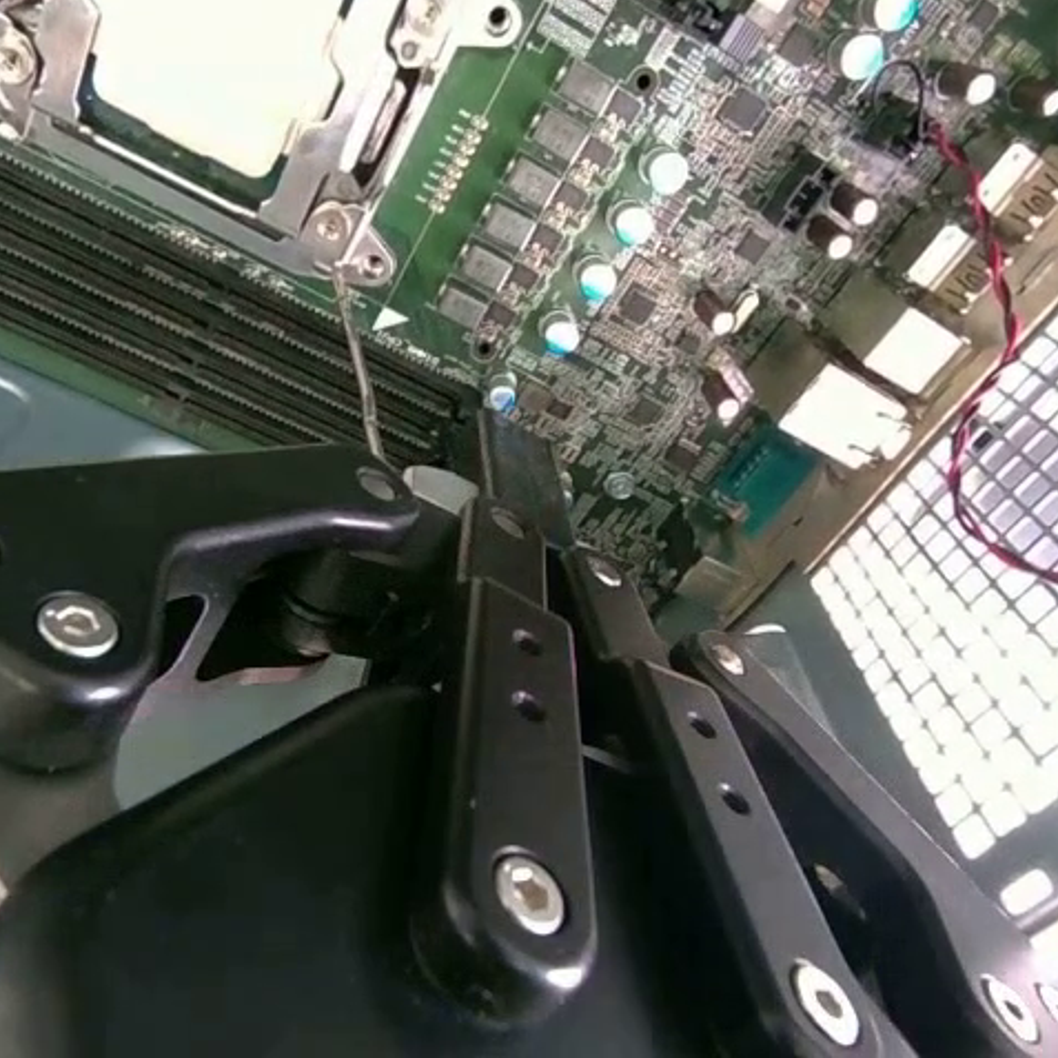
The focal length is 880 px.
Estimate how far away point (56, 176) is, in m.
0.19
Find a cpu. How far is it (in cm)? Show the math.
Location: (209, 72)
Edge pixels: (94, 85), (336, 85)
Size in pixels = 336 − 94 = 242 px
Physical size ≈ 4.8 cm
Distance from the camera = focal length × physical size / size in pixels = 880 × 4.8 / 242 = 17.5 cm
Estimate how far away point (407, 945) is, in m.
0.06
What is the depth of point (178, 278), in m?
0.20
